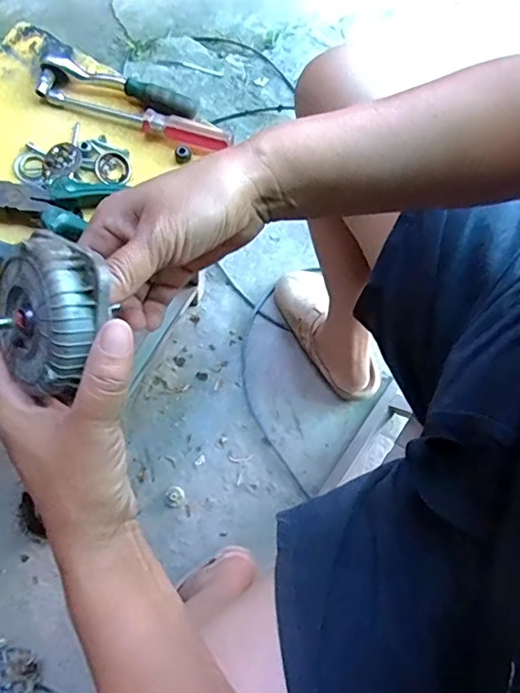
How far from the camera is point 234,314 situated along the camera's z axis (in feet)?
2.989

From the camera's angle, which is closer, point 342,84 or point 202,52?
point 342,84

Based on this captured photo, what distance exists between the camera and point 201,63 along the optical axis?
1032 millimetres

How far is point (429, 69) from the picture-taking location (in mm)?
1284

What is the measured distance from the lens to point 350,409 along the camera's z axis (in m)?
0.869

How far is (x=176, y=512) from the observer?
817mm

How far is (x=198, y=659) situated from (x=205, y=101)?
3.183ft

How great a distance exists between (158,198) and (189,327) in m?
0.625

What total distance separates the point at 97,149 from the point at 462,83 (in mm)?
323

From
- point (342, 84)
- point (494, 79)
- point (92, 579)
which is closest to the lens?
point (92, 579)

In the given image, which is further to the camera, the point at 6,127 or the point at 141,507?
the point at 141,507

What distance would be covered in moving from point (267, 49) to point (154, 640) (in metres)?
1.086

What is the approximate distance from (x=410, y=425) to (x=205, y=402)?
38.1 cm

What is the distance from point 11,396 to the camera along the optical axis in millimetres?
275

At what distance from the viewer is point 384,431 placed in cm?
87.9

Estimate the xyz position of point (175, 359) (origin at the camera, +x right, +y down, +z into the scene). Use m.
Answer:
(-0.142, 0.022, 0.875)

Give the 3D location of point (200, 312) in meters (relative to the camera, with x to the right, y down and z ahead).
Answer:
(-0.104, -0.060, 0.907)

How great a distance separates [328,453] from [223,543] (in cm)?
21.3

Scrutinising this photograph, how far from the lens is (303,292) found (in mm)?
892

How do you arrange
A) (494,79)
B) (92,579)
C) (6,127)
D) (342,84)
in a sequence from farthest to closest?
(342,84)
(6,127)
(494,79)
(92,579)

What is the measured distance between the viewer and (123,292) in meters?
0.266

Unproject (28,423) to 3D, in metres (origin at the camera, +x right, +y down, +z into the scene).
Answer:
(-0.120, 0.040, 0.269)

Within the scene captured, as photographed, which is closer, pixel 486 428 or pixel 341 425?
pixel 486 428
